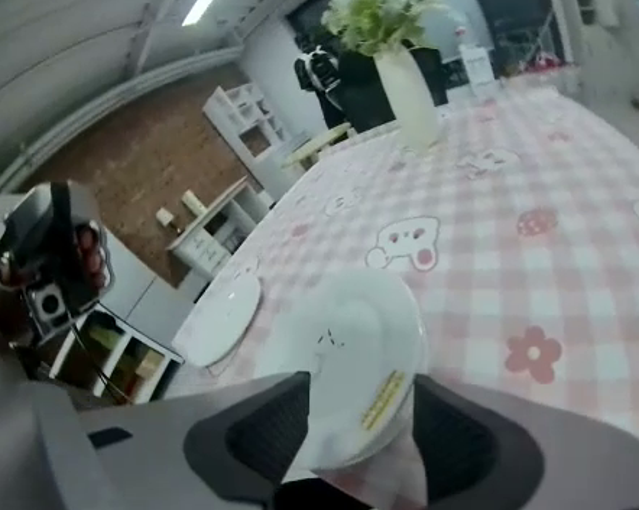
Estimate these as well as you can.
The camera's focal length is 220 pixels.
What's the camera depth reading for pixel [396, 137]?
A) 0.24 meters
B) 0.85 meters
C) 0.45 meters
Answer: C
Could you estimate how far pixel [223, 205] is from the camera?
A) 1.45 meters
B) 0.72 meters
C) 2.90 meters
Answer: C
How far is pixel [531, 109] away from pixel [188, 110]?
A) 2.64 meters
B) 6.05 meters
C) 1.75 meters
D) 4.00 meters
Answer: D
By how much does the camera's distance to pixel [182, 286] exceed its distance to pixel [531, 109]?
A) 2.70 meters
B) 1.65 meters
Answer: A
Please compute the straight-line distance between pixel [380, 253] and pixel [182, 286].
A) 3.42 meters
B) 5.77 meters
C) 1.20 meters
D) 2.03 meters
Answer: A
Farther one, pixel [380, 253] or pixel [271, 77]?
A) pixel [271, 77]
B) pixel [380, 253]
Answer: A
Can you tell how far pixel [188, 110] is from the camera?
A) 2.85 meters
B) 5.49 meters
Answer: A
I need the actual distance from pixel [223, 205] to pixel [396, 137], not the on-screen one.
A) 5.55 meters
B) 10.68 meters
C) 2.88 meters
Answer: C
